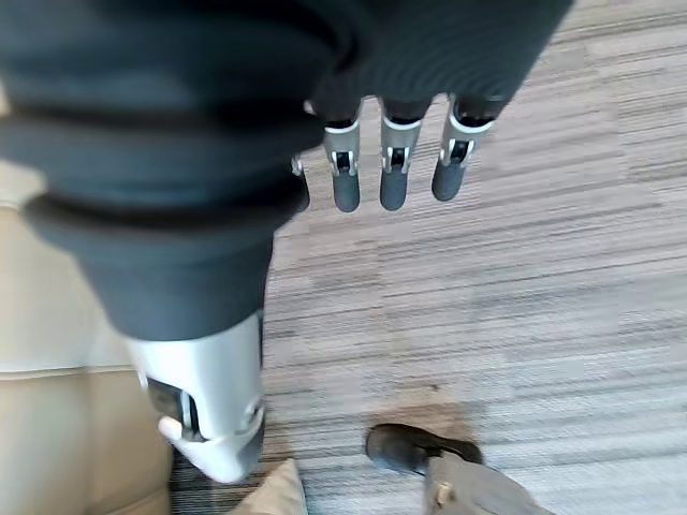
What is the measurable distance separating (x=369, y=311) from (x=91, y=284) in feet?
1.794

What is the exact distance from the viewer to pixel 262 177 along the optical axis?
2.18 inches

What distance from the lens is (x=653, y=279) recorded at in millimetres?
526

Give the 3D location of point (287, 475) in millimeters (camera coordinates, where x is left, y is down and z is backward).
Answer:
(69, 341, -563)

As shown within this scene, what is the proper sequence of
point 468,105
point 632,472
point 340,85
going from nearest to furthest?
point 340,85
point 468,105
point 632,472

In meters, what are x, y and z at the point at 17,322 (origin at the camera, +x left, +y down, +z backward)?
(0.325, 0.053, -0.349)

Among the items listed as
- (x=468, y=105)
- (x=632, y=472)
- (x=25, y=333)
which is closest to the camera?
(x=468, y=105)

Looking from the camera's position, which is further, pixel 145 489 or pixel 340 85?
pixel 145 489

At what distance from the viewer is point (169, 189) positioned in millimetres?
48

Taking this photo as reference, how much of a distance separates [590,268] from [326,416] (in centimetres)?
49.5

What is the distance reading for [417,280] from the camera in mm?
587

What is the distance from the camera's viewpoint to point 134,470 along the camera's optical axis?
0.481 m

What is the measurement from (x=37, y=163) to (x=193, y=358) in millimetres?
42

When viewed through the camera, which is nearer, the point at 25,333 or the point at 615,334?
the point at 25,333

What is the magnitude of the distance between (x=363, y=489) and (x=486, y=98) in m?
0.614

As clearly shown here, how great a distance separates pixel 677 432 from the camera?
0.488 m

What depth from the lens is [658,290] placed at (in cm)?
52.3

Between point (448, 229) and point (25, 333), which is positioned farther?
point (448, 229)

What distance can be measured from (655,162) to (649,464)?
1.552ft

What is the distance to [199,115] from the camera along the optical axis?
45 mm

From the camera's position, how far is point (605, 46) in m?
0.595

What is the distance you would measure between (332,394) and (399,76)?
0.572 m

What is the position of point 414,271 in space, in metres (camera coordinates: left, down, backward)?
(-0.151, 0.000, -0.591)
